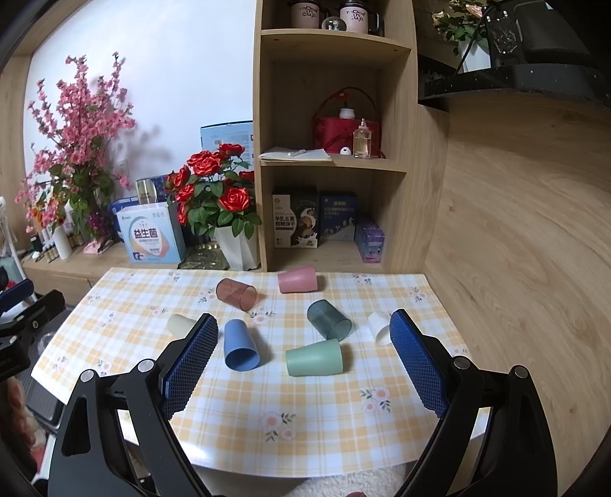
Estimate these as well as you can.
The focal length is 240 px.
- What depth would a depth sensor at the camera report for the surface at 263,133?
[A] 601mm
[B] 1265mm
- [A] 601mm
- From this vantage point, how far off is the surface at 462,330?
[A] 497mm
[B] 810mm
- [A] 497mm
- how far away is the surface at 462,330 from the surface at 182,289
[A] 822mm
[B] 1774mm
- [A] 822mm
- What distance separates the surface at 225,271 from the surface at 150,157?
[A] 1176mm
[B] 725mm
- [B] 725mm
